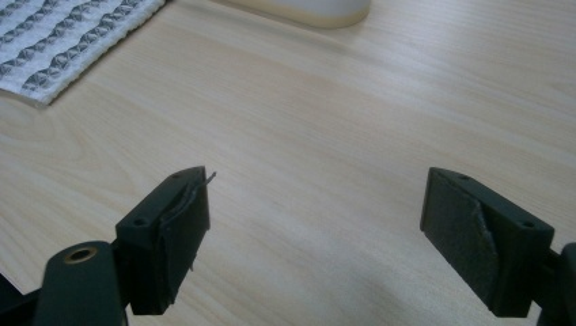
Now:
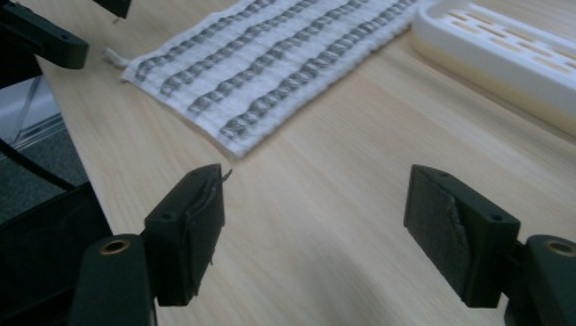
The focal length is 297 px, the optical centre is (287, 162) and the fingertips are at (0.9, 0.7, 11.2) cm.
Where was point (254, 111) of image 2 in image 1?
[56, 65]
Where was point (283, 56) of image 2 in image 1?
[82, 18]
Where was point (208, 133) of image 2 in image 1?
[11, 92]
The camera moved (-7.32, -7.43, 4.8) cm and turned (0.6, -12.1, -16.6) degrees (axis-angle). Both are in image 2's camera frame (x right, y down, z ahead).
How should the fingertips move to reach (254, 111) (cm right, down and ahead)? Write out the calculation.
In image 1: (56, 65)
Lens distortion: small
With the camera's turn undone = (56, 65) rotated by (-0.6, 12.1, 16.6) degrees = (174, 33)
Disparity in x = 174 - 254 = -80 px
Pixels from centre = 174 - 287 = -113 px
Depth = (focal length * move right - pixels from centre * move ahead) / disparity = (297 * (-7.32) - (-113) * 4.8) / (-80) = (-2174.04 - (-542.4)) / (-80) = -1631.64 / (-80) = 20.4 cm
Right of the camera = (x - centre x) * depth / focal length = (254 - 287) * 20.4 / 297 = -2.3 cm
Down from the camera = (y - centre y) * depth / focal length = (111 - 162) * 20.4 / 297 = -3.5 cm
Offset = (right, down, depth) - fingertips = (-2.3, -3.5, 20.4) - (0.9, 0.7, 11.2) = (-3.2, -4.2, 9.2) cm
Between the fingers? no
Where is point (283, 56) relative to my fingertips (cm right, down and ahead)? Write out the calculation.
In image 1: (82, 18)
Lens distortion: small
With the camera's turn undone = (82, 18) rotated by (-0.6, 12.1, 16.6) degrees = (206, -3)
Disparity in x = 206 - 283 = -77 px
Pixels from centre = 206 - 287 = -81 px
Depth = (focal length * move right - pixels from centre * move ahead) / disparity = (297 * (-7.32) - (-81) * 4.8) / (-77) = (-2174.04 - (-388.8)) / (-77) = -1785.24 / (-77) = 23.2 cm
Right of the camera = (x - centre x) * depth / focal length = (283 - 287) * 23.2 / 297 = -0.3 cm
Down from the camera = (y - centre y) * depth / focal length = (56 - 162) * 23.2 / 297 = -8.3 cm
Offset = (right, down, depth) - fingertips = (-0.3, -8.3, 23.2) - (0.9, 0.7, 11.2) = (-1.2, -9.0, 12.0) cm
Between the fingers? no
